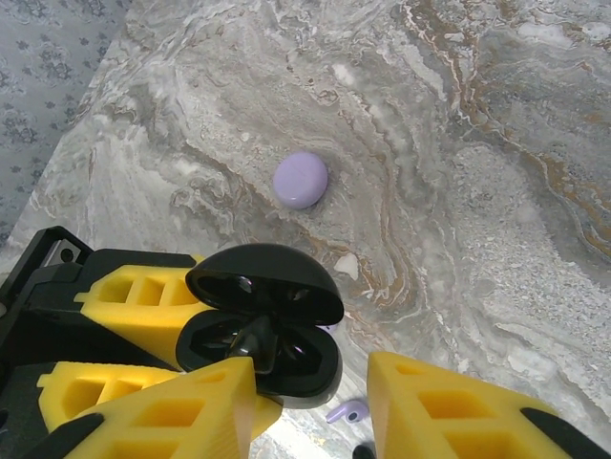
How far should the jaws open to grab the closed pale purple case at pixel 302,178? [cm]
approx. 4.9 centimetres
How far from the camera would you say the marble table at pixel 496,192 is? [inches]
approx. 10.0 inches
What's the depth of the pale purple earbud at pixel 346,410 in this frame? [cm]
approx. 25.9 centimetres
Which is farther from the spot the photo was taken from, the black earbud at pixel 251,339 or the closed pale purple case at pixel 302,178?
the closed pale purple case
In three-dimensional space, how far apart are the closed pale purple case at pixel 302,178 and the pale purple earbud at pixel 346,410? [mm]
approx. 179 millimetres
